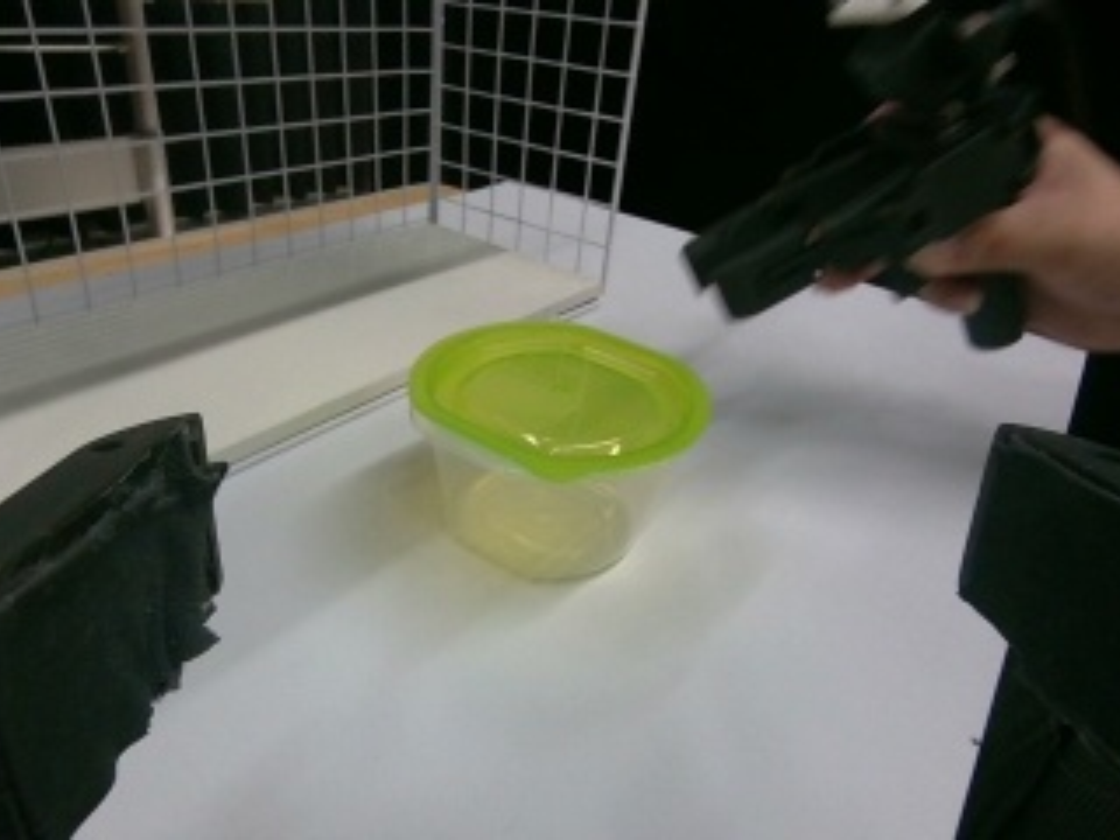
(1) how wide would u say the container is
1. 7.2in
2. 3.6in
3. 1.8in
Solution: 2
(2) Camera-to-container range?
1. 11.5in
2. 6.2in
Solution: 1
